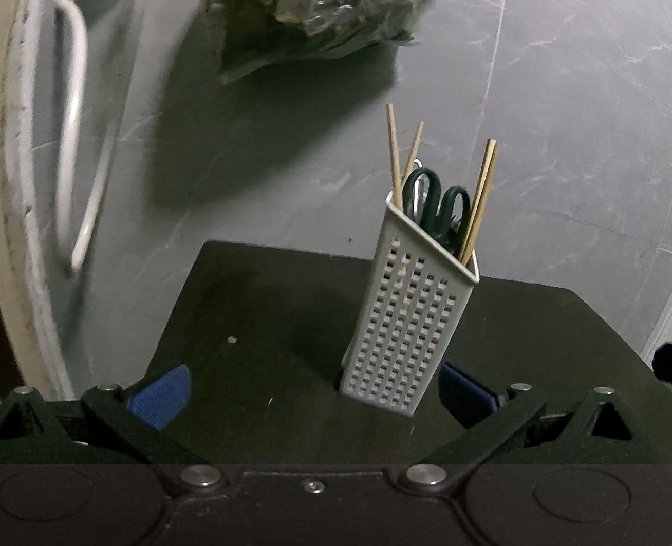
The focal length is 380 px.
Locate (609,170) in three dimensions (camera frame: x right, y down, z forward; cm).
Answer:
(51.9, -19.0, 57.4)

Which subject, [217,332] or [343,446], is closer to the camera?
[343,446]

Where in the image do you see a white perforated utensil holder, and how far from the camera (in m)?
(405, 324), 0.279 m

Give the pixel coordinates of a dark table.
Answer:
(259, 329)

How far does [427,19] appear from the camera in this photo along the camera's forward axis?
437 mm

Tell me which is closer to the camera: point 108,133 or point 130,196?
point 108,133

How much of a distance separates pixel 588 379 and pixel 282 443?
15.34 inches

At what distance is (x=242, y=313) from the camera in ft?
1.30

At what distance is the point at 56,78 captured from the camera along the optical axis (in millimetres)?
372

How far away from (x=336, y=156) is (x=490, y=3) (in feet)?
1.11

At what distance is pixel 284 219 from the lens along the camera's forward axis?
1.811 feet

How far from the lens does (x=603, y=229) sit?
2.070 ft

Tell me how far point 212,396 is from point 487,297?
423mm

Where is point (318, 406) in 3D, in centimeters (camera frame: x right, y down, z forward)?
(-1.4, 10.9, 30.3)

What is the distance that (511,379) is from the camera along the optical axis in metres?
0.38

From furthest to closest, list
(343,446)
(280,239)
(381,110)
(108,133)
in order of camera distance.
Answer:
(280,239)
(381,110)
(108,133)
(343,446)

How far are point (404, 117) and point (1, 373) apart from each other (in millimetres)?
760

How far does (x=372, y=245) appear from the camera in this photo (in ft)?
1.93

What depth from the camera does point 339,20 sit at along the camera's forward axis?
0.32 m
